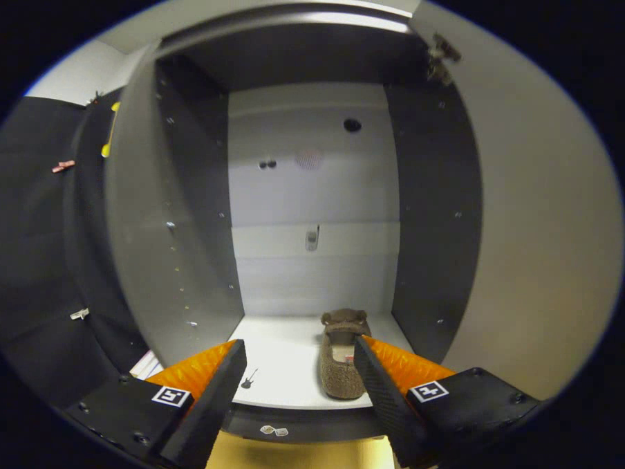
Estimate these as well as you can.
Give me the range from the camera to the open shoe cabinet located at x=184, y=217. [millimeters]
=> 268 millimeters
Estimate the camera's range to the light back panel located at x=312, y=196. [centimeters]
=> 43.2 centimeters
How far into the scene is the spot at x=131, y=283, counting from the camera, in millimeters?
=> 160 millimeters
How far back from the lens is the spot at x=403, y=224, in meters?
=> 0.416 meters
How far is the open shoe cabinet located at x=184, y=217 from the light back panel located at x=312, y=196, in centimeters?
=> 24.2 centimeters
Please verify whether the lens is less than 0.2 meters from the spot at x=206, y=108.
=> no
